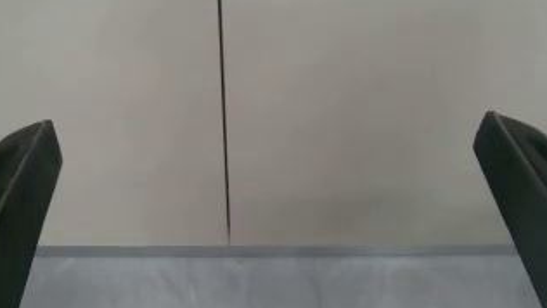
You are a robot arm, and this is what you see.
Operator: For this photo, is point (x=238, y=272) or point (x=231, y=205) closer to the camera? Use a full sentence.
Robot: Of point (x=238, y=272) and point (x=231, y=205), the lower depth value goes to point (x=231, y=205).
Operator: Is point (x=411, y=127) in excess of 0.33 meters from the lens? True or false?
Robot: true
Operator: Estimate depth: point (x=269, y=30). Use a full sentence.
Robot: Along the camera's viewing axis, point (x=269, y=30) is 0.437 meters out.
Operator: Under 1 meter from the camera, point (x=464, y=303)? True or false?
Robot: true
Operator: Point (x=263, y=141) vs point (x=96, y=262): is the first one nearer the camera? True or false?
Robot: true
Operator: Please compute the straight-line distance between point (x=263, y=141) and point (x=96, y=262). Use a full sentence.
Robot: A string stretched from point (x=263, y=141) to point (x=96, y=262) would measure 0.353 meters.
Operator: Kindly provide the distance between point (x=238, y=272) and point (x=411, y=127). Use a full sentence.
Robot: Going straight from point (x=238, y=272) to point (x=411, y=127) covers 0.336 meters.
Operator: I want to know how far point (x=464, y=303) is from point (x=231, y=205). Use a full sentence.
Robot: The direct distance between point (x=464, y=303) and point (x=231, y=205) works out to 0.351 meters.
